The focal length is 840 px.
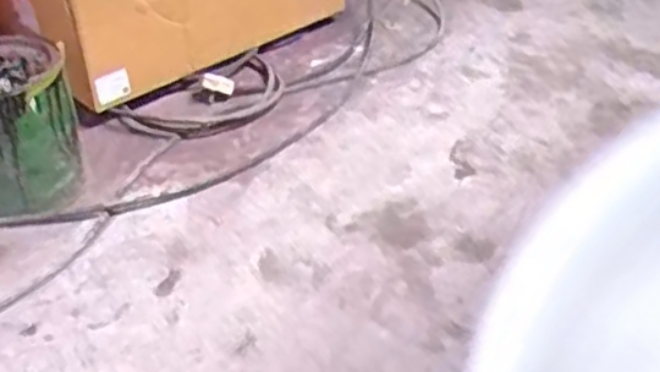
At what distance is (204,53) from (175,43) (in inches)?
2.49

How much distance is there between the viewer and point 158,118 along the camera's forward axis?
122.9cm

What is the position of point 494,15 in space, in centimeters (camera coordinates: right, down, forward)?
(28.6, -29.8, 147.7)

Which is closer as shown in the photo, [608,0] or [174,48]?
[174,48]

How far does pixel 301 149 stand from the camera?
1192mm

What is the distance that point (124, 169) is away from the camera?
1148mm

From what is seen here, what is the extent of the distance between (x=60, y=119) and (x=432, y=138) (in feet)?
1.674

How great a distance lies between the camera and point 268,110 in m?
1.258

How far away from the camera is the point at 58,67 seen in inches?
38.61

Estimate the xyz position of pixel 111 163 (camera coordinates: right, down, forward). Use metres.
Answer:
(-0.301, -0.031, 1.147)

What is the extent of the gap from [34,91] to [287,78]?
451 millimetres

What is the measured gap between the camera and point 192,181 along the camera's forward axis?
43.92 inches

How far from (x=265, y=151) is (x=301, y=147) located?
0.051 meters

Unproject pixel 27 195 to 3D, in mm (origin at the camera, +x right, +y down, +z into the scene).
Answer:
(-391, 12, 1067)

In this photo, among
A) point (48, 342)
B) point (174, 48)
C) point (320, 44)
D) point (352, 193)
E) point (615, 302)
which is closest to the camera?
point (615, 302)

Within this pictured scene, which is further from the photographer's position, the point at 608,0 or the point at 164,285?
the point at 608,0

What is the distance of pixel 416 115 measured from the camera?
1240 millimetres

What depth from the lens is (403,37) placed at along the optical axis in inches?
55.23

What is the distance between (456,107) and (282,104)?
0.258 m

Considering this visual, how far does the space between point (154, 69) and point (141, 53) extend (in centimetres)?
4.4

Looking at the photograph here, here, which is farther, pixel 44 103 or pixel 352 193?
pixel 352 193

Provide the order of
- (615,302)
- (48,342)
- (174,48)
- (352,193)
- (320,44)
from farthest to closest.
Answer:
1. (320,44)
2. (174,48)
3. (352,193)
4. (48,342)
5. (615,302)

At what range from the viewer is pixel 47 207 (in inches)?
42.61
